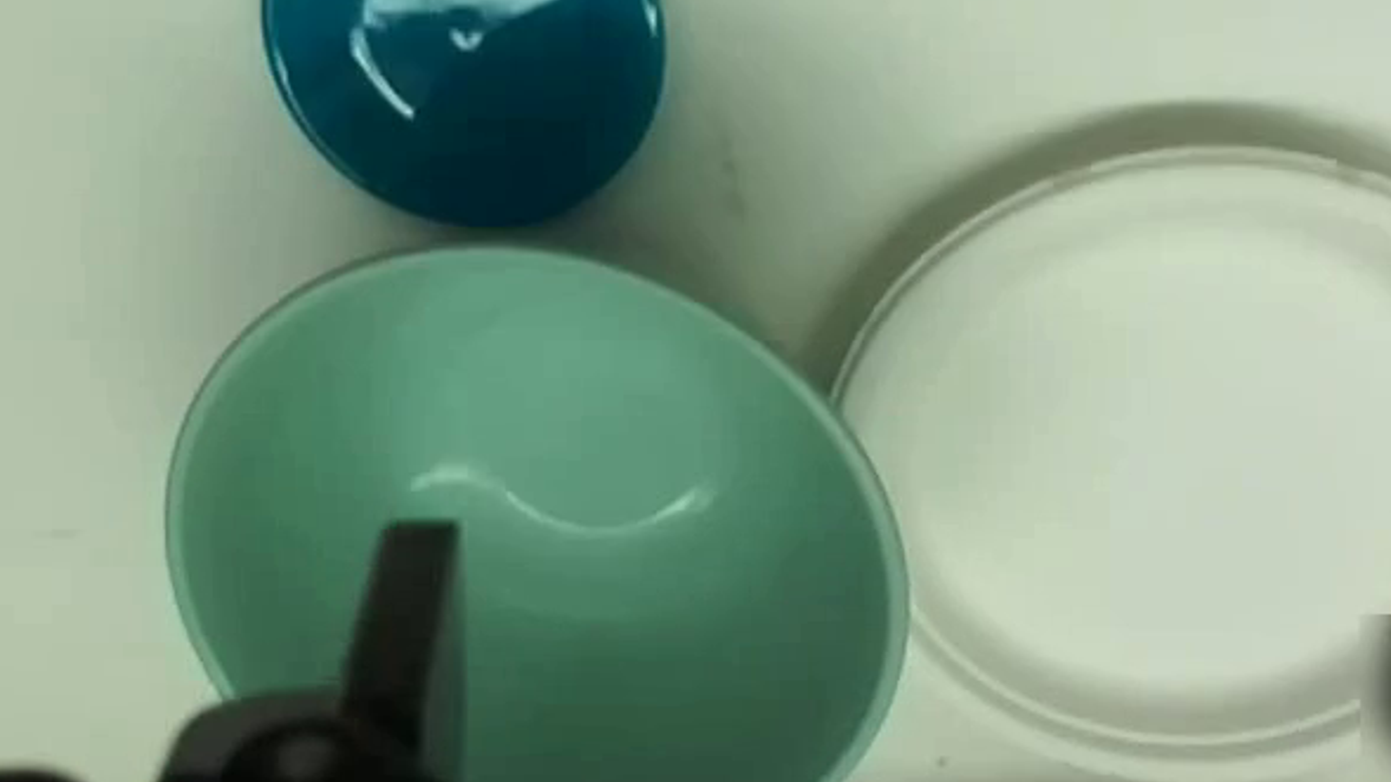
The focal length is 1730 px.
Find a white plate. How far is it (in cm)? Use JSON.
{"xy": [1215, 367], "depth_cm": 41.6}
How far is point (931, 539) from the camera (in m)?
0.449
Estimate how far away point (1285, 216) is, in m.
0.393
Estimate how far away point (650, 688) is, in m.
0.450
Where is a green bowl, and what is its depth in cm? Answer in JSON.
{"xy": [480, 386], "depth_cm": 44.3}
